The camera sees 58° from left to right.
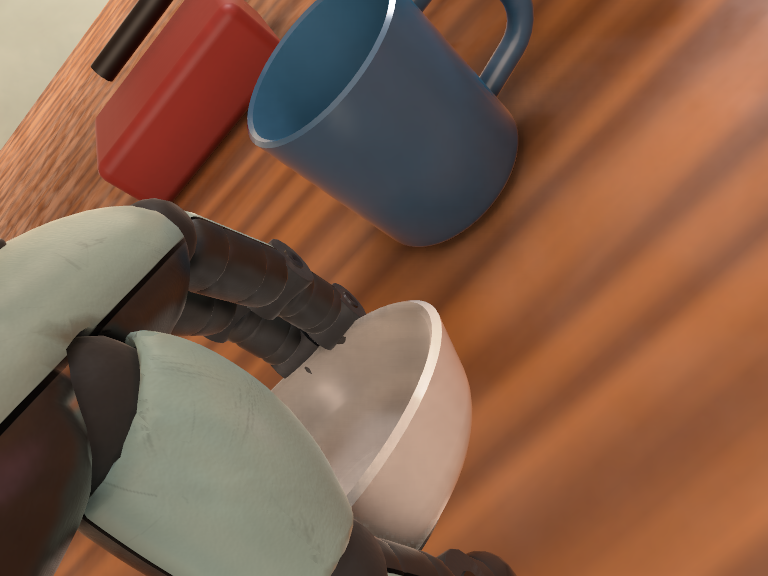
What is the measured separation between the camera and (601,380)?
0.708 ft

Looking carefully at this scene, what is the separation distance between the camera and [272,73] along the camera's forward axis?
29.0cm

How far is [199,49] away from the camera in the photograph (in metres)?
0.472

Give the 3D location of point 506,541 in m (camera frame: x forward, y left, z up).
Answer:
(0.213, -0.038, -0.079)

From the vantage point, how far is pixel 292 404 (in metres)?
0.174

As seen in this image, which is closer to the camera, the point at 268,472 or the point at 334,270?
the point at 268,472

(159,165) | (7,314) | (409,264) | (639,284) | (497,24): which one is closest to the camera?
(7,314)

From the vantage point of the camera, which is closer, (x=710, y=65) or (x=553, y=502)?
(x=553, y=502)

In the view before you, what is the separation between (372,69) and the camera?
0.230 m

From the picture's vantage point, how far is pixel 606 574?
0.619 feet

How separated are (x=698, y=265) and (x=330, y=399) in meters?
0.121

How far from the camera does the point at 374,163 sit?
25.2 cm

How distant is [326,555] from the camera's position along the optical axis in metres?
0.084

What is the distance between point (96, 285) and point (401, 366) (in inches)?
3.48

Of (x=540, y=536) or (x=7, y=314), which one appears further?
(x=540, y=536)

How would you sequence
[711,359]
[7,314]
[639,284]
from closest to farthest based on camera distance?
[7,314]
[711,359]
[639,284]

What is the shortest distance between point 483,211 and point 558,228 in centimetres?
3.6

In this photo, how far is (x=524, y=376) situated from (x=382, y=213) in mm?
88

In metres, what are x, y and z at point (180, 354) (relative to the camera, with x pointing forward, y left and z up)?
(0.079, 0.023, -0.008)

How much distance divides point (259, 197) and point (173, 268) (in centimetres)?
34.2

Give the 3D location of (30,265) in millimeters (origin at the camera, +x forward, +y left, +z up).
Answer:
(81, 42, 3)

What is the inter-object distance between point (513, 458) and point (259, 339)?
0.337ft

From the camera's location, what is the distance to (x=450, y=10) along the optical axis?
378 millimetres
